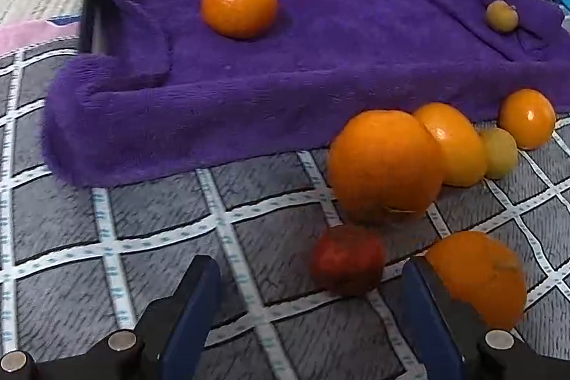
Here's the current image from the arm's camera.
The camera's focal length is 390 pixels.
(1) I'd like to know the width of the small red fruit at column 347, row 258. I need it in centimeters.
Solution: roughly 2.3cm
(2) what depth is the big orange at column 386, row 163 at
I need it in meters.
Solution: roughly 0.127m
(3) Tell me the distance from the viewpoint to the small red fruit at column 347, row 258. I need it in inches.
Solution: roughly 4.6in
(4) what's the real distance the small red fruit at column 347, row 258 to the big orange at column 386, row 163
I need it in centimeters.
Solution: roughly 3.4cm
